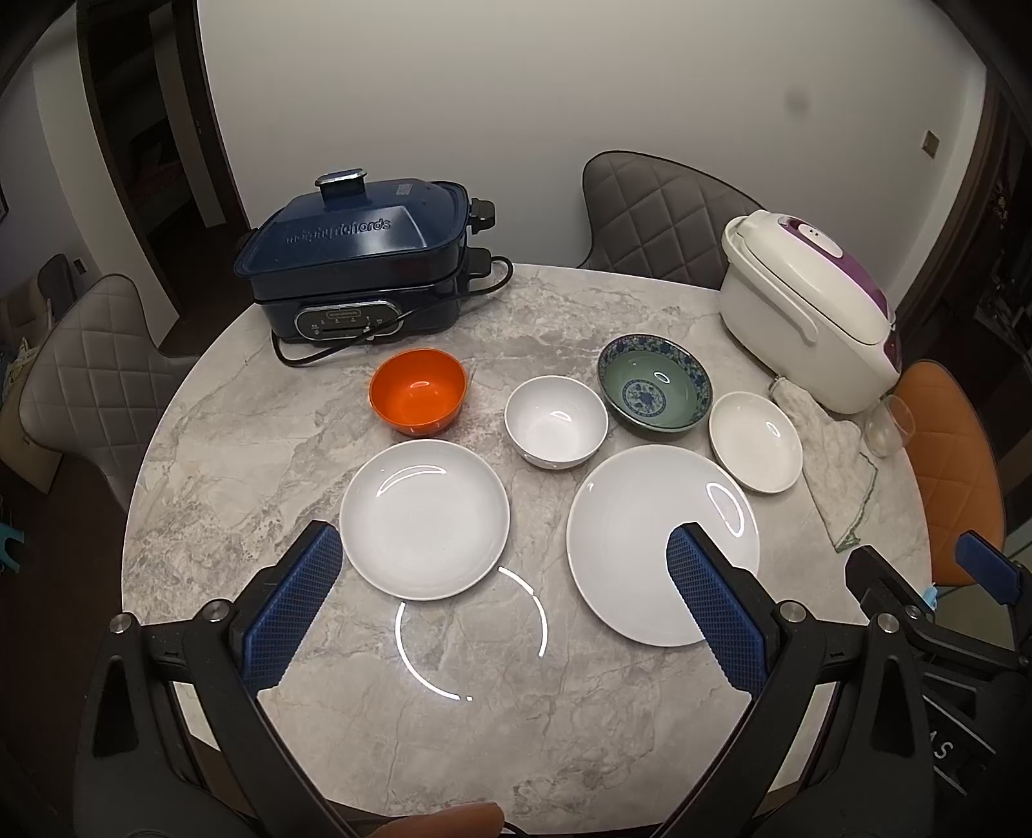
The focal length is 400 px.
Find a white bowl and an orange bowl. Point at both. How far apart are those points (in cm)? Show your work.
White bowl: at (556, 419), depth ≈ 46.8 cm
Orange bowl: at (418, 390), depth ≈ 47.7 cm
Gap across the image ≈ 16.7 cm
Depth gap = 47.7 − 46.8 = 0.9 cm
Distance = √(gap across the image² + depth gap²) = √(16.7² + 0.9²) = 16.7 cm
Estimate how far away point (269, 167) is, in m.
0.805
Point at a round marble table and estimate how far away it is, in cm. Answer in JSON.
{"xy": [257, 451], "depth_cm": 43.5}
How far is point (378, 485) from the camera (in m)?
0.418
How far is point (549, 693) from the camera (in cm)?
30.2
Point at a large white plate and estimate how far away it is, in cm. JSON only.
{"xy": [645, 535], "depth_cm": 39.1}
